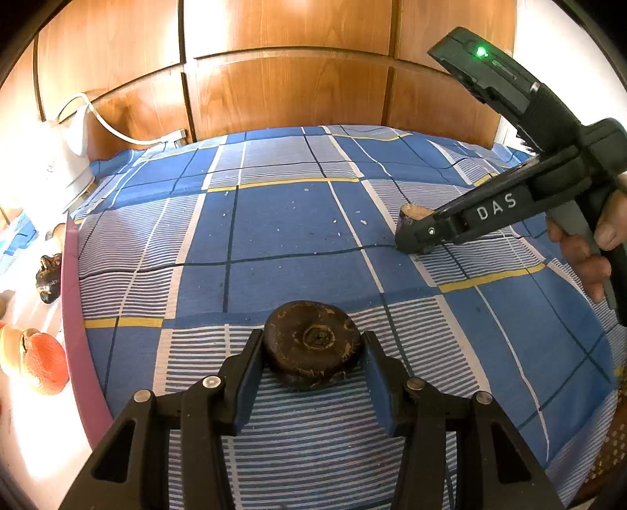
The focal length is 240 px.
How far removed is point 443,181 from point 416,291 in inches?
8.20

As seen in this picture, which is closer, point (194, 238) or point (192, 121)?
point (194, 238)

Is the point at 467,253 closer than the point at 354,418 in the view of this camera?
No

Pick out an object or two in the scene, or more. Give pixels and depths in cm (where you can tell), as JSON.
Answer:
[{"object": "checked cloth", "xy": [274, 220], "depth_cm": 19.6}, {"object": "pink-rimmed tray", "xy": [78, 314]}]

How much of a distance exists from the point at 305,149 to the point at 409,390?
31.9 centimetres

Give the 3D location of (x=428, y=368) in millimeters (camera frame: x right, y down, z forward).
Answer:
(63, 51, 111)

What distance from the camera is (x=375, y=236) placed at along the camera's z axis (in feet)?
0.604

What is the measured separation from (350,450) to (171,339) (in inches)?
4.35

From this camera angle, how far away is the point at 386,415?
6.5 centimetres

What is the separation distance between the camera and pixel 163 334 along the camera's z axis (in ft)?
0.388

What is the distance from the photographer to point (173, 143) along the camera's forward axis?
1.125 feet

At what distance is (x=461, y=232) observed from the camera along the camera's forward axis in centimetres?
9.7

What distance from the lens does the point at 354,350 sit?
100 millimetres

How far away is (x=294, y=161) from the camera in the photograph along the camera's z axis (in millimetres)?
276

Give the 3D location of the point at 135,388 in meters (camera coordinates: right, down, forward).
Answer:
(-0.095, 0.062, 0.093)

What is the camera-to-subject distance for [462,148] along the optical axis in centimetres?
39.8

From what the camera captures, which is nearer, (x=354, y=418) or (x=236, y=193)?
(x=354, y=418)

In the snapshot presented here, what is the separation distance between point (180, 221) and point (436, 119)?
0.564 m
